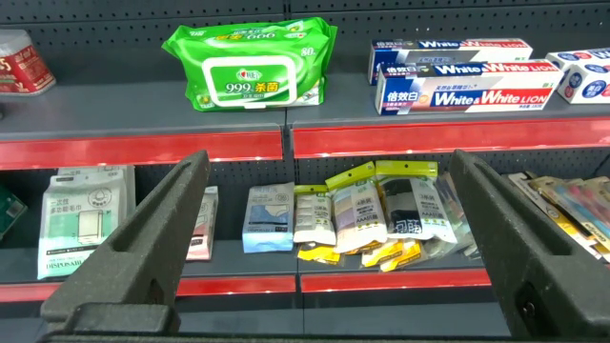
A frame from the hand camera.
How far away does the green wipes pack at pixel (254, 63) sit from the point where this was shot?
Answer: Around 38.7 centimetres.
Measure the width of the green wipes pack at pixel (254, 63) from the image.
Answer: Approximately 10.8 centimetres.
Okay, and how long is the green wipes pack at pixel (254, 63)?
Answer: It comes to about 18.3 centimetres.
